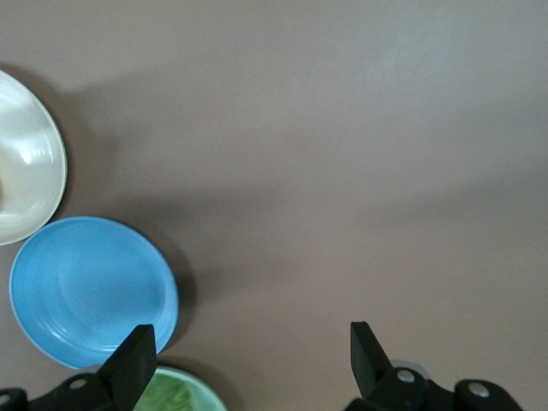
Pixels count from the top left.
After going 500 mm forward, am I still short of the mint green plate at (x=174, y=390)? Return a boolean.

false

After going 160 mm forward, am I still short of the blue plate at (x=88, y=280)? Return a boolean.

true

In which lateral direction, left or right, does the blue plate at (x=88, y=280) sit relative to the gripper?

left

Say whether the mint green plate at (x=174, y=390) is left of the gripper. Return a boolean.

true

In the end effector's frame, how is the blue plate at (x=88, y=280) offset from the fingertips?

214 mm left, 56 mm down, 232 mm forward

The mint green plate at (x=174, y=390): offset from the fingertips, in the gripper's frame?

114 mm left, 196 mm down, 226 mm forward

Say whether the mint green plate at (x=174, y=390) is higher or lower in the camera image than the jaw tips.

lower

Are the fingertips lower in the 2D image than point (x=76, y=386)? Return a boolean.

false

